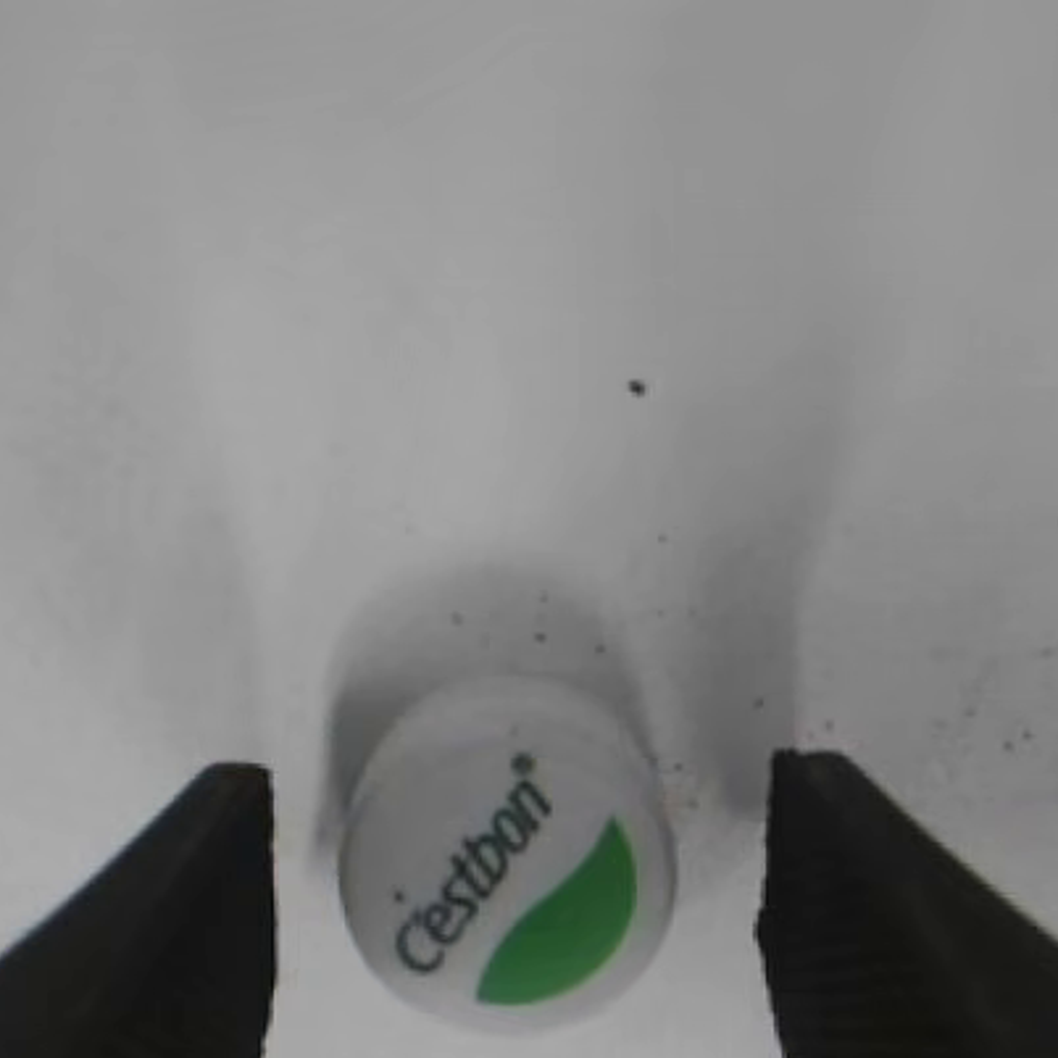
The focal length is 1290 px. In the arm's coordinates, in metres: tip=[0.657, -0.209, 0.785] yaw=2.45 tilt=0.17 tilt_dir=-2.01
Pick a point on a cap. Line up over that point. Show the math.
Cap: pixel (511, 888)
Going straight down, the gripper lands at: (525, 854)
Offset right in the picture ≈ -0.001 m
Offset up in the picture ≈ 0.001 m
Picture right, in the arm's axes = (cos(yaw), sin(yaw)) = (cos(2.45), sin(2.45)) = (-0.770, 0.638)
Picture up, in the arm's axes = (-sin(yaw), cos(yaw)) = (-0.638, -0.770)
Move = offset right × picture right + offset up × picture up = -0.001 × (-0.770, 0.638) + 0.001 × (-0.638, -0.770) = (0.000, -0.001) m
New position = tip + move = (0.657, -0.209) + (0.000, -0.001) = (0.657, -0.210) m
Length of the move = √(0.000² + (-0.001)²) = 0.001 m
Lined up before moving (within 0.02 m)? 0.001 < 0.02, so yes
